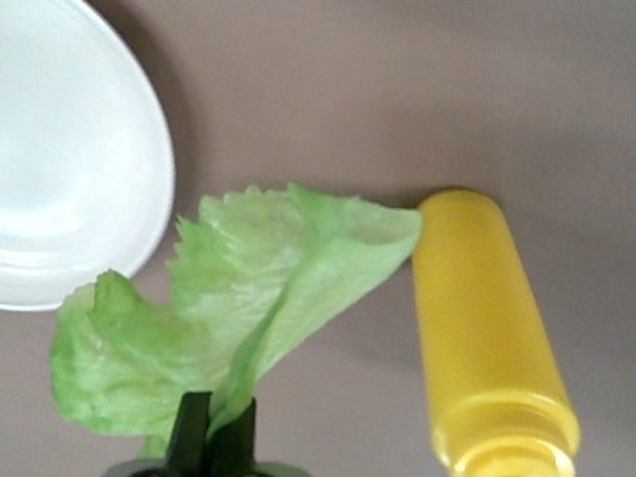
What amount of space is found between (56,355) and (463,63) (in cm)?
20.5

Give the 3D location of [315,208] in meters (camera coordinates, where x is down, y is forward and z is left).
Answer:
(-0.008, 0.175, 0.001)

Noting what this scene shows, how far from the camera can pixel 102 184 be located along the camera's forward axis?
0.329 metres

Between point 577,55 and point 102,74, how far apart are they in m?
0.206

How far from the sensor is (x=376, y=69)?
29.6cm

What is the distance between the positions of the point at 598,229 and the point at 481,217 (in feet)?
0.235

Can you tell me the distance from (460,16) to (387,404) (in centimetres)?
23.5

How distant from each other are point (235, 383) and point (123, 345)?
0.031 m

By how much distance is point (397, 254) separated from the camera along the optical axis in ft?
0.558

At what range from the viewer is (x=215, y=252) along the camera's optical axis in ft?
0.582

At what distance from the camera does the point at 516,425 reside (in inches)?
8.37

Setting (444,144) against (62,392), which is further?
(444,144)

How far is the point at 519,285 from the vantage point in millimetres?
273

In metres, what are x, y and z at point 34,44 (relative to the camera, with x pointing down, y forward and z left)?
(-0.088, 0.291, 0.128)

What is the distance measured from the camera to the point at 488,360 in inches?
9.04

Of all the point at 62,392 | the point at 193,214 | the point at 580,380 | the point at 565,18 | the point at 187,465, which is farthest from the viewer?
the point at 580,380

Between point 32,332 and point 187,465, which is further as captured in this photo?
point 32,332

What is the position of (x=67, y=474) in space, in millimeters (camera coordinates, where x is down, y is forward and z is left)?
(169, 482, 179)

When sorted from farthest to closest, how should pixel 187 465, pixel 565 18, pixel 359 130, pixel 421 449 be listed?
1. pixel 421 449
2. pixel 359 130
3. pixel 565 18
4. pixel 187 465

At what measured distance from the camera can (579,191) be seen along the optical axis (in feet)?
1.067

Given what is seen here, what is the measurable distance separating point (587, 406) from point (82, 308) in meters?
0.325

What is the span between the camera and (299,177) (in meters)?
0.329
